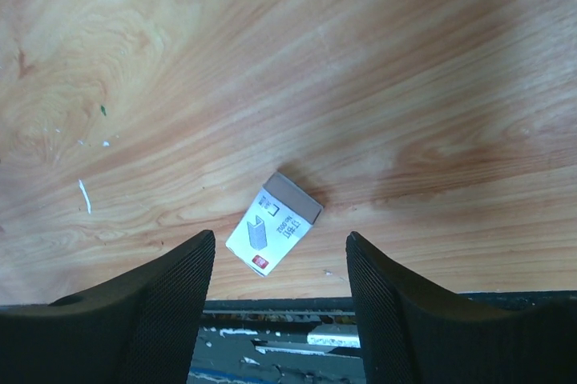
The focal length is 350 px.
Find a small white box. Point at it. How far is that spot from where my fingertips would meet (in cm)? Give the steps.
Where the fingertips would meet: pixel (279, 235), depth ≈ 14.9 cm
Small white box: pixel (278, 219), depth ≈ 16.8 cm
Ahead = object depth - fingertip depth = 16.8 - 14.9 = 1.9 cm
Right of the fingertips ≈ -0.1 cm
Down from the fingertips ≈ -0.5 cm
Distance = √(ahead² + right² + down²) = √(1.9² + (-0.1)² + (-0.5)²) = 2.0 cm
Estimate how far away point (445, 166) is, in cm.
13.7
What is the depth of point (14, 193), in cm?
32.2
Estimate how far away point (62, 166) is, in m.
0.261
